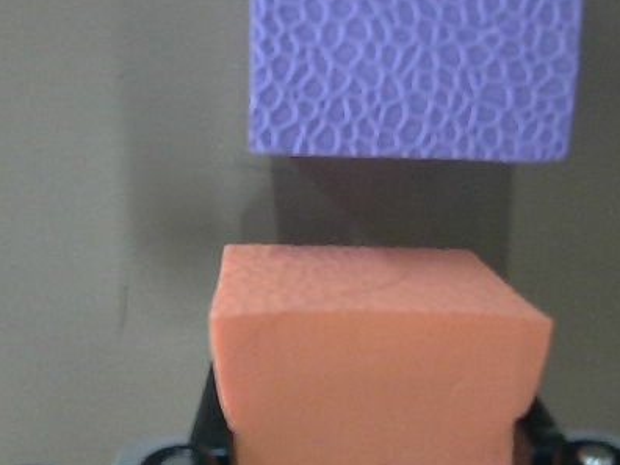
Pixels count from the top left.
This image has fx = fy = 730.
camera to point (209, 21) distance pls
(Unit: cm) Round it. 19
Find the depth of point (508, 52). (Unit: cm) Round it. 13
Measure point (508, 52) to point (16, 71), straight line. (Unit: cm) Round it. 13
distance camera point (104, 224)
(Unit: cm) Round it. 20
